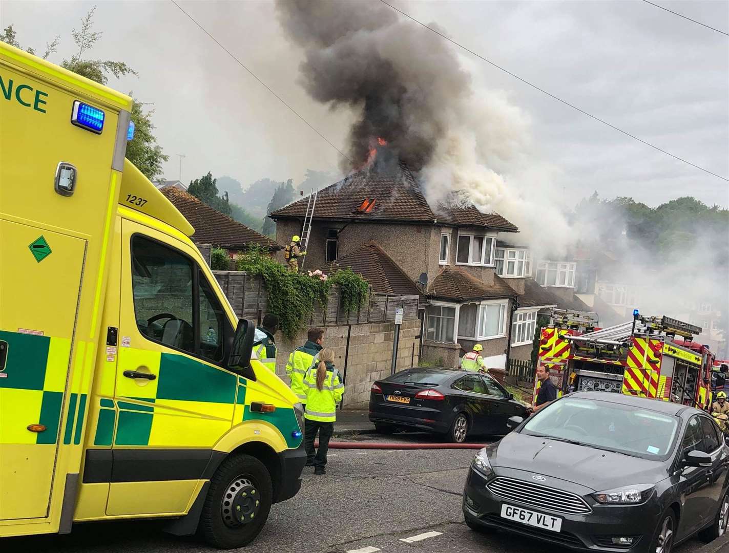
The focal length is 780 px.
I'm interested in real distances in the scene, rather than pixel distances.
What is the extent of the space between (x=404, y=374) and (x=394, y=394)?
0.59 meters

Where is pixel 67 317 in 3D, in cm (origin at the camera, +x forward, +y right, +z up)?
(457, -175, -24)

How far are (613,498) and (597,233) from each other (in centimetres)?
4029

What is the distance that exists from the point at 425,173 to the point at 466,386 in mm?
21272

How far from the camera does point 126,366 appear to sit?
16.4ft

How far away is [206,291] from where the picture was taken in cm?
571

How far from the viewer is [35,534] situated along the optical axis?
15.9 feet

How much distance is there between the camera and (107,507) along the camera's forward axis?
499 cm

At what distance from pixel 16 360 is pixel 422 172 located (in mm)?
30916

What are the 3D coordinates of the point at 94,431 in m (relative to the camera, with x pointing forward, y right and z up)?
(4.84, -1.68, -0.97)

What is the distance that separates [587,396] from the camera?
8242 mm

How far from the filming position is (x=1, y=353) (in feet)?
14.1

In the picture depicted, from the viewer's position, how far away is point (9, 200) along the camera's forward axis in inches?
170

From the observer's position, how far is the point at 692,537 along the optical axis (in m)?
8.54

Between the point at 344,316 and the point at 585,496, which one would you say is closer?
the point at 585,496

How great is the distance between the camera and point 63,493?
464cm

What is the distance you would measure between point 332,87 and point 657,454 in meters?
28.6

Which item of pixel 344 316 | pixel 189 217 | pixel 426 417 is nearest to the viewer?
pixel 426 417

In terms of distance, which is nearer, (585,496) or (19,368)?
(19,368)

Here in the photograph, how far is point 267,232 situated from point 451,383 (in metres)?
62.8

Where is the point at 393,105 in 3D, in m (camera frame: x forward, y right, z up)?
(34.44, 1.29, 7.55)

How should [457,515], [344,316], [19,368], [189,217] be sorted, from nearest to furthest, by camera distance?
[19,368] < [457,515] < [344,316] < [189,217]
